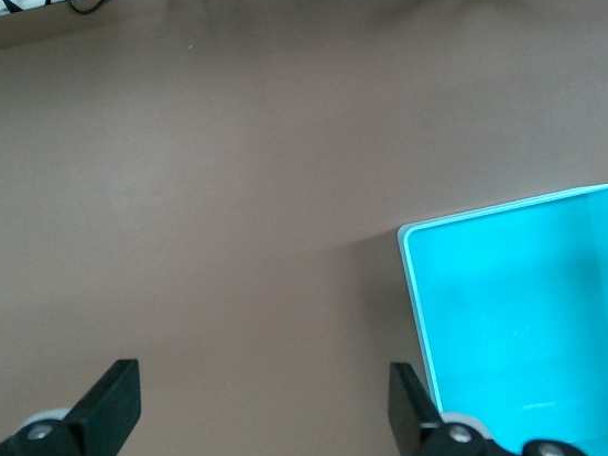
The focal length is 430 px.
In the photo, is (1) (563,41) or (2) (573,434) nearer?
(1) (563,41)

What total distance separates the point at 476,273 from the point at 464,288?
0.88 inches

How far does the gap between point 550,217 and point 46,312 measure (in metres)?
0.633

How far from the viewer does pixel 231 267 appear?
0.525m

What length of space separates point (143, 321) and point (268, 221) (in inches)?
7.99

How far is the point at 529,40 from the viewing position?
1.594ft

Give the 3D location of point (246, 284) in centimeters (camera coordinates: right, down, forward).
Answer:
(-7.1, 6.9, 52.6)

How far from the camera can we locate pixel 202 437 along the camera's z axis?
0.545 m

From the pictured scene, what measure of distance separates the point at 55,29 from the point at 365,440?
0.638 metres

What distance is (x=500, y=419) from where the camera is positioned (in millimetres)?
523

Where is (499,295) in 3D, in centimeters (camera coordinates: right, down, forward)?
(23.3, 8.1, 51.2)

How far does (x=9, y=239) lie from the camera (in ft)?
1.760

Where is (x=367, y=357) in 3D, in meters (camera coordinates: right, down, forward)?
(0.077, 0.158, 0.526)

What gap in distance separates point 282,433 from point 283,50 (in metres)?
0.471

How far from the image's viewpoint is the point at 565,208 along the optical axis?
0.500 metres

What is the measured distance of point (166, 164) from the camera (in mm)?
519

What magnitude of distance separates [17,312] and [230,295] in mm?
282

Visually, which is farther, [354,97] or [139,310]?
[139,310]

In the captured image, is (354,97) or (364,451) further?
(364,451)

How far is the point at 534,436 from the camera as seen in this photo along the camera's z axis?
1.713 feet

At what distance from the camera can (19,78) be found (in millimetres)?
519
